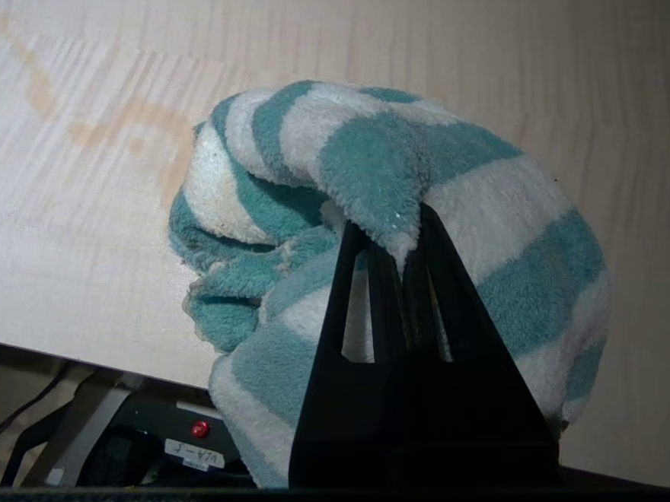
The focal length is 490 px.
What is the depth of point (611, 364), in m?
0.269
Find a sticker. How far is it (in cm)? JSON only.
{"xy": [204, 458], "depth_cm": 78.3}
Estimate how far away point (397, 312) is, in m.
0.093
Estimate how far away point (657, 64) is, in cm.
31.5
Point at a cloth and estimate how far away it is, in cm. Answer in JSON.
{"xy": [322, 154], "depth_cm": 12.2}
